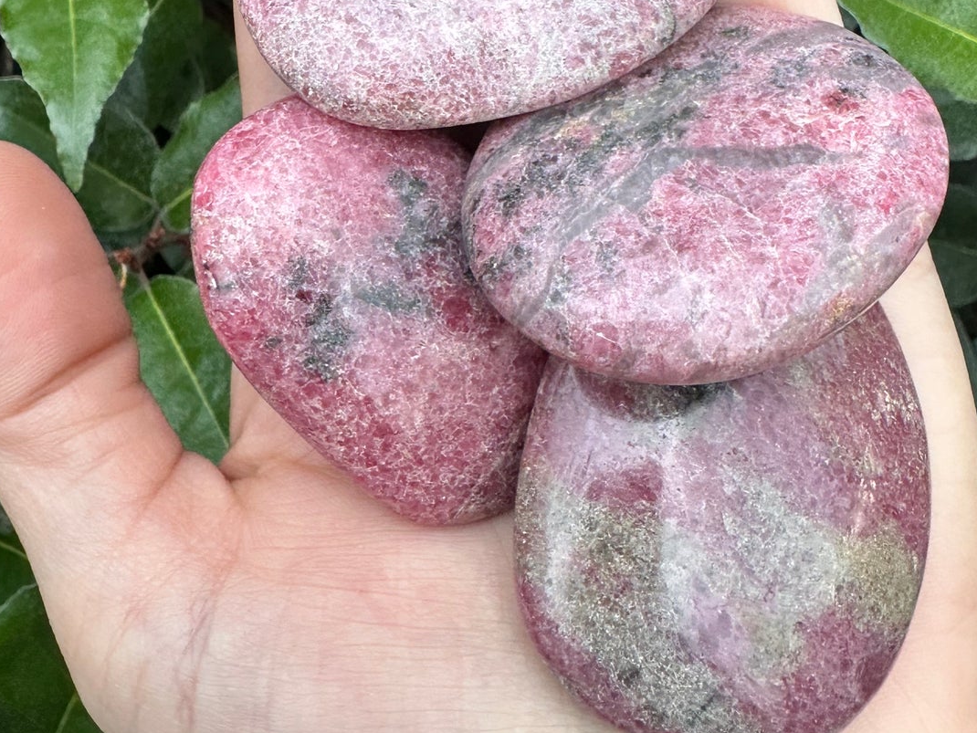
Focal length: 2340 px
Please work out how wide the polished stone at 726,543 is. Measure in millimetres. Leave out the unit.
54
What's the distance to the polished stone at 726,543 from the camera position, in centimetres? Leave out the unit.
28.6
